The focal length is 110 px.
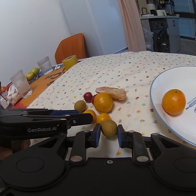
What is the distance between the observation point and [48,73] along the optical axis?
25.92 inches

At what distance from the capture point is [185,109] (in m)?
0.154

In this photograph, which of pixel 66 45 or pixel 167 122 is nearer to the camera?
pixel 167 122

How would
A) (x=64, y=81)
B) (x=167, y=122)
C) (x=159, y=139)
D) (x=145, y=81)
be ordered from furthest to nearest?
(x=64, y=81) → (x=145, y=81) → (x=167, y=122) → (x=159, y=139)

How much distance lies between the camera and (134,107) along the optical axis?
0.209m

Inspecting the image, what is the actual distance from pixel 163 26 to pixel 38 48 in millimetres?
1807

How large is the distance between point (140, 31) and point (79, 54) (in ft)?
2.348

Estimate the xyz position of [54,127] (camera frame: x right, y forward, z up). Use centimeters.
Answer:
(-5.0, 11.7, -3.3)

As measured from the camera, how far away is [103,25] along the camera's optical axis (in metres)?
0.866

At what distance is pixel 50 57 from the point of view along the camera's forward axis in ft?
3.980

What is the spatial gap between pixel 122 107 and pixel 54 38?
132.0cm

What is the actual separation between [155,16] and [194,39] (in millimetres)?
1315

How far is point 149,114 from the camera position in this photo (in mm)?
184

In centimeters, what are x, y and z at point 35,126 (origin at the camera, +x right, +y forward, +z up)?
(-6.6, 10.3, -2.9)

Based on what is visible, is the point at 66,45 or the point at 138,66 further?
the point at 66,45

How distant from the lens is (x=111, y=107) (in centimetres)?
21.2

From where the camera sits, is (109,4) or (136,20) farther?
(136,20)

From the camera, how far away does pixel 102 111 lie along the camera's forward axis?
21.0cm

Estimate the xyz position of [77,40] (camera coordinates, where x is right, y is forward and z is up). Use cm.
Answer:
(-22.1, 103.5, 58.6)

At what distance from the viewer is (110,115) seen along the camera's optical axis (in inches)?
8.50

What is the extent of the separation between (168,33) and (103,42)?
1409mm

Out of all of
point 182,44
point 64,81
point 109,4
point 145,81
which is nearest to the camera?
point 145,81

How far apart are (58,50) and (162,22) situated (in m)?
1.593
